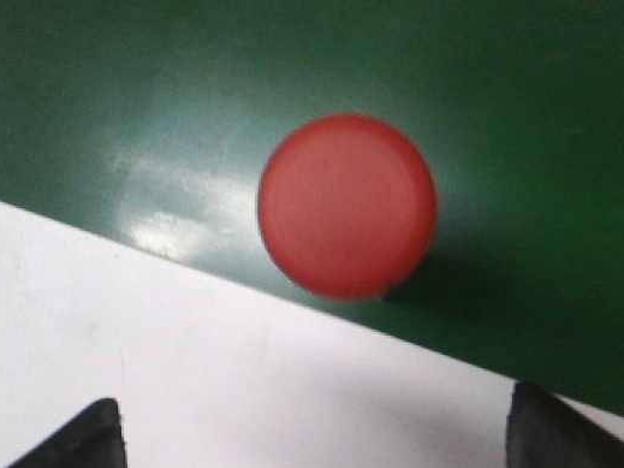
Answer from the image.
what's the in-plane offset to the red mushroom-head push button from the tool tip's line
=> 0.3 cm to the right, 5.0 cm up.
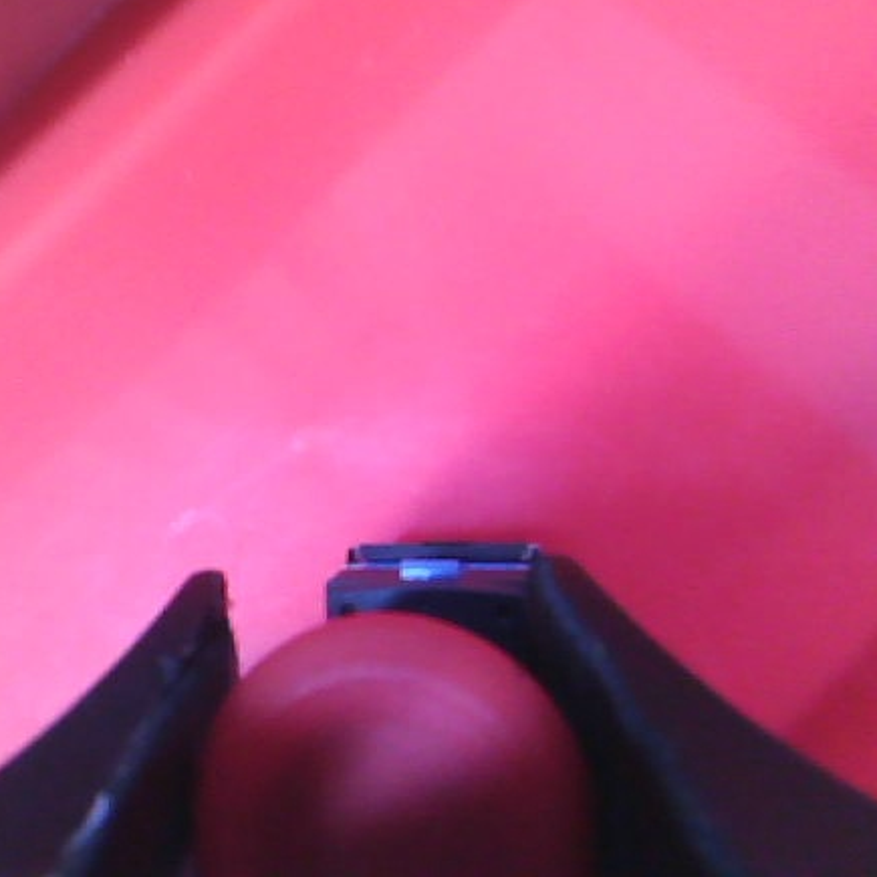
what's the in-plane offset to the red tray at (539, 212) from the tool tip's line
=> 2.8 cm to the right, 3.3 cm up.
